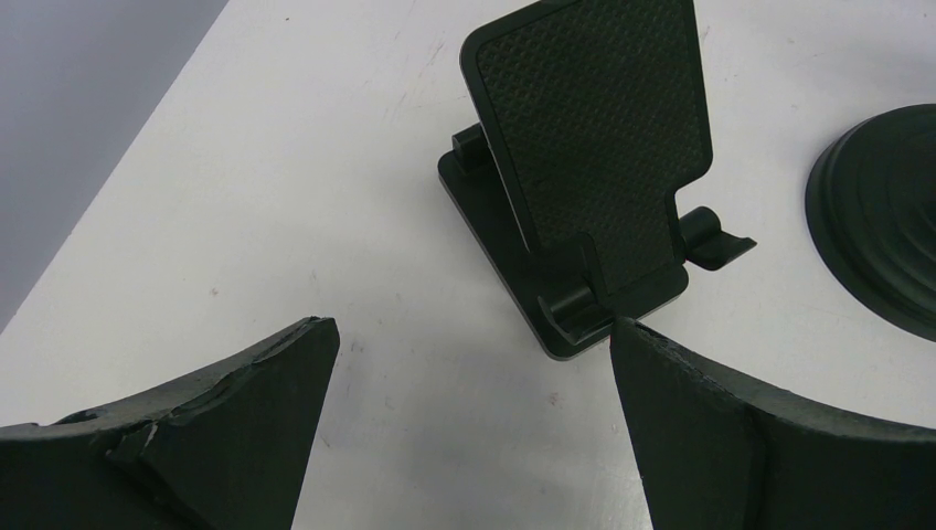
[INFO] end effector to the black folding phone stand at column 583, row 149 axial: 40 millimetres.
[INFO] the black folding phone stand at column 583, row 149 lateral displacement: Right by 34 millimetres.
